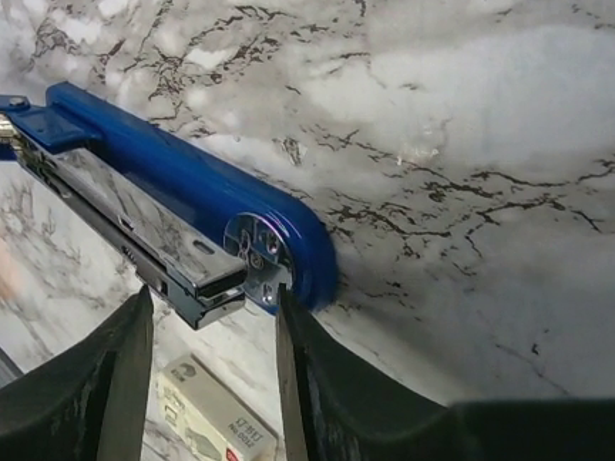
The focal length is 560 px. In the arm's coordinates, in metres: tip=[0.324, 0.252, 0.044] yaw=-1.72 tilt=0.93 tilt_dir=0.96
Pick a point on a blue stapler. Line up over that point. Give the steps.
Blue stapler: at (212, 238)
Going straight down, the gripper lands at: (214, 307)
Gap right in the picture ≈ -0.024 m
Gap up in the picture ≈ 0.004 m
Picture right, in the arm's axes = (cos(yaw), sin(yaw)) = (cos(-1.72), sin(-1.72)) = (-0.149, -0.989)
Picture up, in the arm's axes = (-sin(yaw), cos(yaw)) = (0.989, -0.149)
Move = gap right × picture right + gap up × picture up = -0.024 × (-0.149, -0.989) + 0.004 × (0.989, -0.149) = (0.008, 0.023) m
Target = tip + move = (0.324, 0.252) + (0.008, 0.023) = (0.332, 0.275) m
Distance to move = √(0.008² + 0.023²) = 0.024 m
Lined up before moving (within 0.02 m)? 0.024 ≥ 0.02, so no
